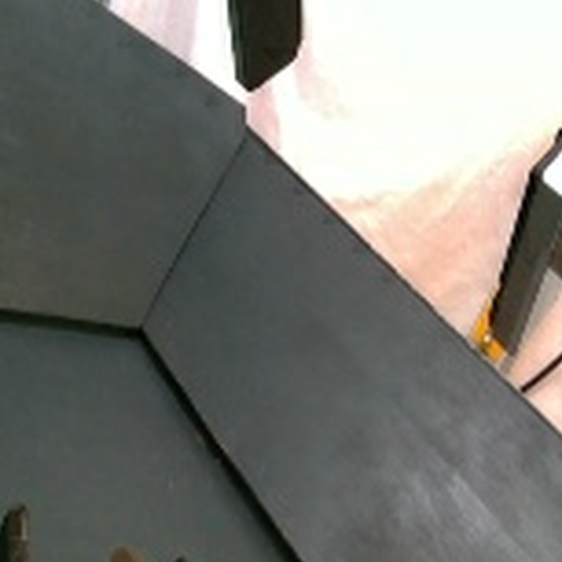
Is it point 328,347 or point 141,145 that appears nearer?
point 328,347

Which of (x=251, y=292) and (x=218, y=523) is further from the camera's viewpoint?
(x=251, y=292)

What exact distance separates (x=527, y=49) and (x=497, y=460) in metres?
0.307

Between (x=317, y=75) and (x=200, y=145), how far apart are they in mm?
164

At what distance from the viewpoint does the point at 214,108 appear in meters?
0.604

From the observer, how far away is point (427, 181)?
1.917ft

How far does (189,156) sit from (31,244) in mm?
178

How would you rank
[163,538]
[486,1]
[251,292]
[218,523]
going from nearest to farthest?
[163,538], [218,523], [251,292], [486,1]

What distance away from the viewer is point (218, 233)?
55.9 centimetres

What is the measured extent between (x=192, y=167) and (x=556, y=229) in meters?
0.490

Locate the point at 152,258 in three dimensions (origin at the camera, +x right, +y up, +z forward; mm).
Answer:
(-111, 14, 517)

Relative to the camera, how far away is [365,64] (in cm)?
62.6

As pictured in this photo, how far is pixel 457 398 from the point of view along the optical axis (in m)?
0.446

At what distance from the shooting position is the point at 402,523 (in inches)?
15.54

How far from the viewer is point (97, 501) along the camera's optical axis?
0.340 metres

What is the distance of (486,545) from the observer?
0.382 metres

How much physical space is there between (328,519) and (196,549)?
9.5cm

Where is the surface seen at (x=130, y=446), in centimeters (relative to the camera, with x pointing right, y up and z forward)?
(-9.9, -8.3, 39.4)

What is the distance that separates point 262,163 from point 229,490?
0.282 m

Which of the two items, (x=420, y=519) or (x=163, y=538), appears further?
(x=420, y=519)

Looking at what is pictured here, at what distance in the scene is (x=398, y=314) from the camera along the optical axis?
0.496 metres

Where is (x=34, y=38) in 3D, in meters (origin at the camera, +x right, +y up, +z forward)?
(-0.182, 0.136, 0.448)

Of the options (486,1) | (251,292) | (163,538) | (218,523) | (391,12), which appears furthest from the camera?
(391,12)
